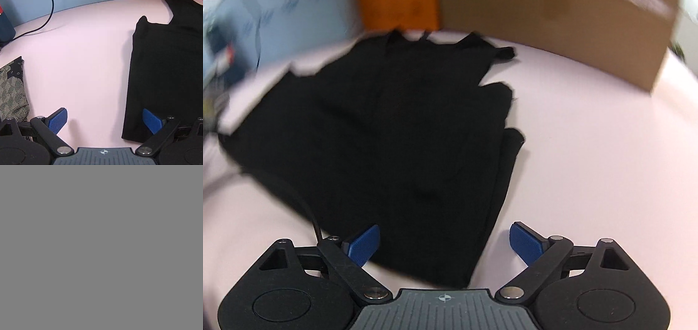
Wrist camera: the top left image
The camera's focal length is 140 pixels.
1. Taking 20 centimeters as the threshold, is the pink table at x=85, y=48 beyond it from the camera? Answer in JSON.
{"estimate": true}
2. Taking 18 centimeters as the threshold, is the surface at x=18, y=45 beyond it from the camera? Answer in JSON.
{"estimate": true}
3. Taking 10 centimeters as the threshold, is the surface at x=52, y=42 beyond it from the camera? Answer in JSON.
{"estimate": true}
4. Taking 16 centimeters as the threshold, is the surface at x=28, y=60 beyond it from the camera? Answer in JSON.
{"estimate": true}
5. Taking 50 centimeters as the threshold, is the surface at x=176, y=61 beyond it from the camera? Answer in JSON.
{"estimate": false}
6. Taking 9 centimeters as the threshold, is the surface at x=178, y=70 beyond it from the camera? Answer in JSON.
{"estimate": true}
